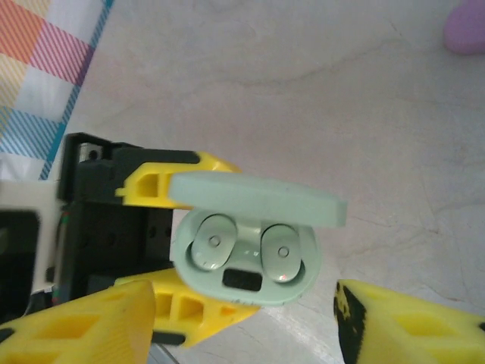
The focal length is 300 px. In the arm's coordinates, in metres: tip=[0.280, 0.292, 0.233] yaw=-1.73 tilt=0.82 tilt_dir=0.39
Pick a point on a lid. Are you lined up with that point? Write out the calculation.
Lid: at (257, 199)
Where the gripper would land if it went straight down: (275, 286)
Error right in the picture ≈ 0.012 m (as if seen from straight overhead; perspective puts the point's pixel left of the landing spot)
Error up in the picture ≈ 0.027 m
Picture right, in the arm's axes = (cos(yaw), sin(yaw)) = (cos(-1.73), sin(-1.73)) = (-0.159, -0.987)
Picture up, in the arm's axes = (-sin(yaw), cos(yaw)) = (0.987, -0.159)
Move = error right · picture right + error up · picture up = 0.012 · (-0.159, -0.987) + 0.027 · (0.987, -0.159) = (0.025, -0.016) m
Goal = tip + move = (0.280, 0.292) + (0.025, -0.016) = (0.305, 0.276) m
Length of the move = √(0.025² + (-0.016)²) = 0.030 m
Lined up (within 0.02 m)? 0.030 ≥ 0.02, so no
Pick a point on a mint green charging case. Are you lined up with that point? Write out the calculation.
Mint green charging case: at (247, 265)
Where the gripper would land if it went straight down: (275, 286)
Error right in the picture ≈ -0.008 m
Error up in the picture ≈ 0.008 m
Picture right, in the arm's axes = (cos(yaw), sin(yaw)) = (cos(-1.73), sin(-1.73)) = (-0.159, -0.987)
Picture up, in the arm's axes = (-sin(yaw), cos(yaw)) = (0.987, -0.159)
Move = error right · picture right + error up · picture up = -0.008 · (-0.159, -0.987) + 0.008 · (0.987, -0.159) = (0.009, 0.007) m
Goal = tip + move = (0.280, 0.292) + (0.009, 0.007) = (0.289, 0.299) m
Length of the move = √(0.009² + 0.007²) = 0.011 m
Lined up (within 0.02 m)? 0.011 < 0.02, so yes
